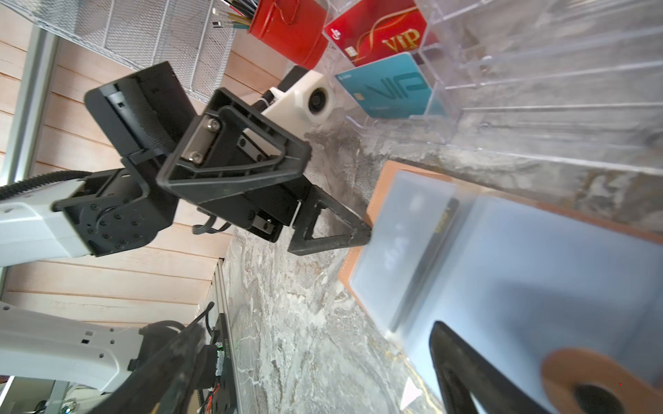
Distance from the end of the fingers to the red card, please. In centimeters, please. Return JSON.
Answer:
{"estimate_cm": 17.8}
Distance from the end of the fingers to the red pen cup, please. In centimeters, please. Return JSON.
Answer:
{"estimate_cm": 42.2}
